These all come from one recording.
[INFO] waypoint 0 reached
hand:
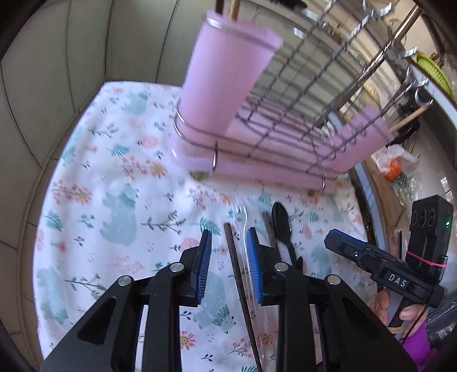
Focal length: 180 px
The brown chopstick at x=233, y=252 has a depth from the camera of 17 cm.
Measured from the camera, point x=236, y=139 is 17 cm away.
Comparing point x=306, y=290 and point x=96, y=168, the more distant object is point x=96, y=168.
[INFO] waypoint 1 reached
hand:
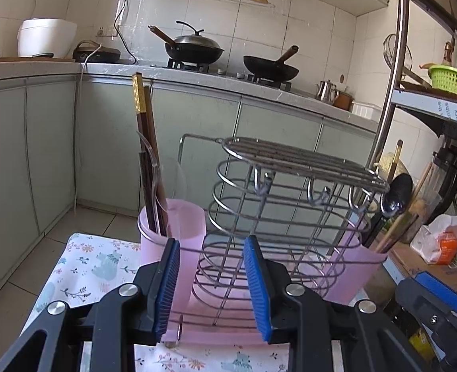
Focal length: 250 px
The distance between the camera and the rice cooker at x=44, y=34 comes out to 73 cm.
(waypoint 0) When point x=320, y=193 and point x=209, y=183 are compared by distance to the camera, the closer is point x=209, y=183.
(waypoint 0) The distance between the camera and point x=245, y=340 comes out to 13 cm.
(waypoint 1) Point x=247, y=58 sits 116 cm from the camera.
